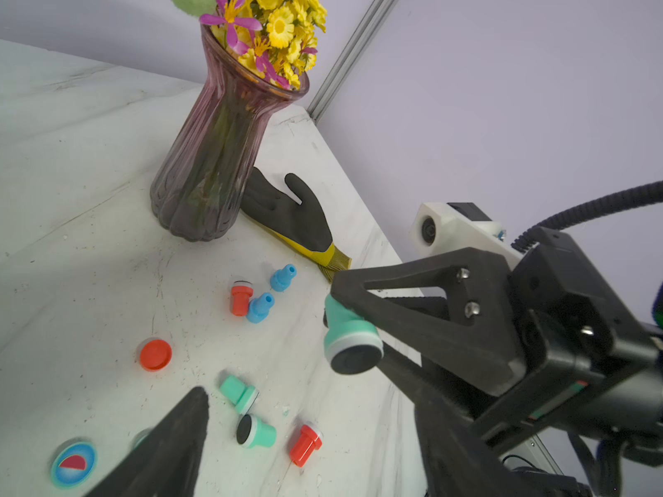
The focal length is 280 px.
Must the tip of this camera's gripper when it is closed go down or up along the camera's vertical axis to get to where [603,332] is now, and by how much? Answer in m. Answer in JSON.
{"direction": "up", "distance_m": 0.023}

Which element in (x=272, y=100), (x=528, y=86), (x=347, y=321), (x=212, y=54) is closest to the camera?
(x=347, y=321)

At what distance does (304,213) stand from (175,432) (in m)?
0.415

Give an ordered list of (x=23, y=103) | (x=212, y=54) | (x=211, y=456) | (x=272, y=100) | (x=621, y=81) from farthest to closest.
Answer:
(x=621, y=81), (x=23, y=103), (x=211, y=456), (x=272, y=100), (x=212, y=54)

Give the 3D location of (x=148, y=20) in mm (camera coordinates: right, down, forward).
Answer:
(-280, -326, 404)

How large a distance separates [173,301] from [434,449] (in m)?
0.289

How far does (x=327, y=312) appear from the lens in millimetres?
142

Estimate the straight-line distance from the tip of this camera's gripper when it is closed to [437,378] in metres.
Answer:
0.074

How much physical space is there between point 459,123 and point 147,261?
1.944 feet

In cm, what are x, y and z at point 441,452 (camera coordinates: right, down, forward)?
(3.2, 5.5, 8.4)

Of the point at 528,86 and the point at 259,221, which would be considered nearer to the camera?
the point at 259,221

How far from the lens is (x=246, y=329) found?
0.330 meters

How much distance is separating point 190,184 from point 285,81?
0.140 metres

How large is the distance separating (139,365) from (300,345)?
18.0 centimetres

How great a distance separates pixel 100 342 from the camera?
238 mm

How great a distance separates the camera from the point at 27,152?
0.898 ft

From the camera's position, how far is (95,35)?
15.00 inches

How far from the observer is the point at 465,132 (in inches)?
22.53

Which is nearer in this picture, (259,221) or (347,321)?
(347,321)

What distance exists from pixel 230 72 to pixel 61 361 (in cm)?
25.7

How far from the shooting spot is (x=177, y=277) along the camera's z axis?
30.9 centimetres

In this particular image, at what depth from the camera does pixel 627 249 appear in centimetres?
46.7

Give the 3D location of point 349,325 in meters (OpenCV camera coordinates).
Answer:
(0.007, 0.032, 0.125)

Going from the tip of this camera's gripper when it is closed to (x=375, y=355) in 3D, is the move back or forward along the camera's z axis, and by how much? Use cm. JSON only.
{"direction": "forward", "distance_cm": 3.1}

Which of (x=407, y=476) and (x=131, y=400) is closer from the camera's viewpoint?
(x=131, y=400)

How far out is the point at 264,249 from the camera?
1.339 feet

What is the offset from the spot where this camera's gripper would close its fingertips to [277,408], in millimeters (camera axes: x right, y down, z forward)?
(-55, 116, 212)
